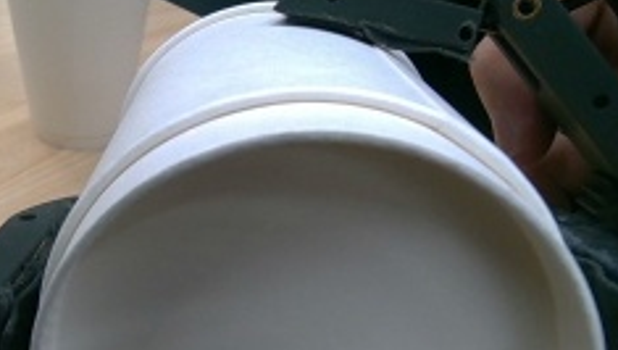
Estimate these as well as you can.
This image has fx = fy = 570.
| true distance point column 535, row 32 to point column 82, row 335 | 10 centimetres |
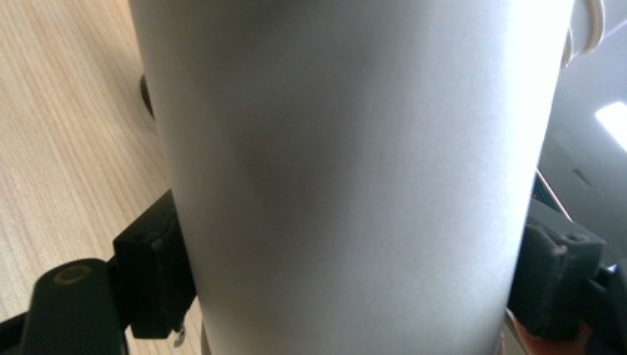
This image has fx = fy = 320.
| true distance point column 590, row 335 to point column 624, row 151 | 482 centimetres |
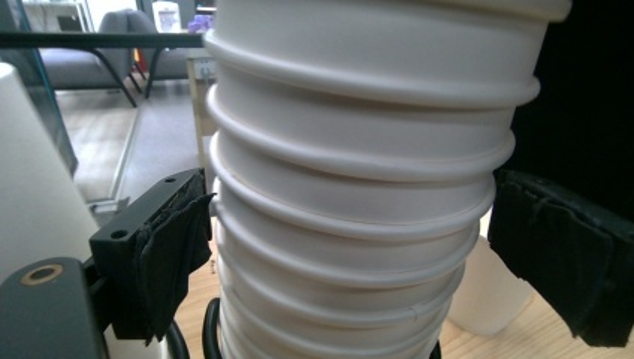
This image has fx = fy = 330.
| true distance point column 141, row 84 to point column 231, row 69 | 395 centimetres |
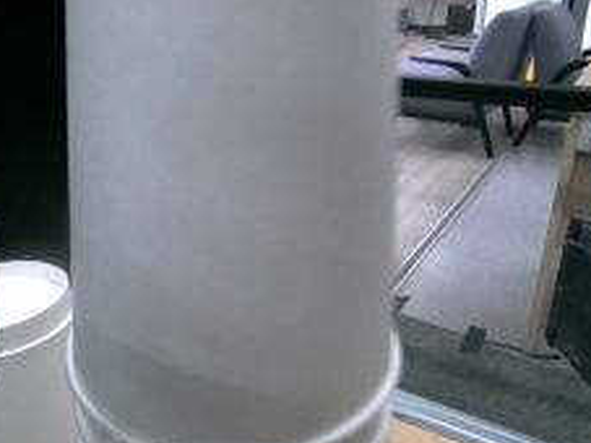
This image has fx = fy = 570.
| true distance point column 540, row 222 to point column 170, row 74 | 257 centimetres |
